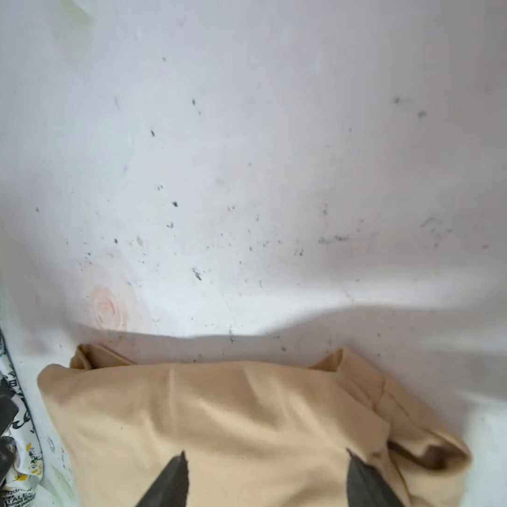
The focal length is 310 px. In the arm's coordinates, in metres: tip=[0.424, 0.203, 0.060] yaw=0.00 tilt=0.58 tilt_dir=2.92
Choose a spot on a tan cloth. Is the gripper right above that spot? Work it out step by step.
Tan cloth: pixel (265, 424)
Spot straight below the gripper: (295, 430)
Gap right in the picture ≈ -0.012 m
Gap up in the picture ≈ -0.003 m
Picture right, in the arm's axes = (cos(yaw), sin(yaw)) = (cos(0.00), sin(0.00)) = (1.000, 0.000)
Picture up, in the arm's axes = (-sin(yaw), cos(yaw)) = (0.000, 1.000)
Move = gap right × picture right + gap up × picture up = -0.012 × (1.000, 0.000) + (-0.003) × (0.000, 1.000) = (-0.012, -0.003) m
New position = tip + move = (0.424, 0.203) + (-0.012, -0.003) = (0.412, 0.200) m
Length of the move = √((-0.012)² + (-0.003)²) = 0.012 m
Lined up (within 0.02 m)? 0.012 < 0.02, so yes
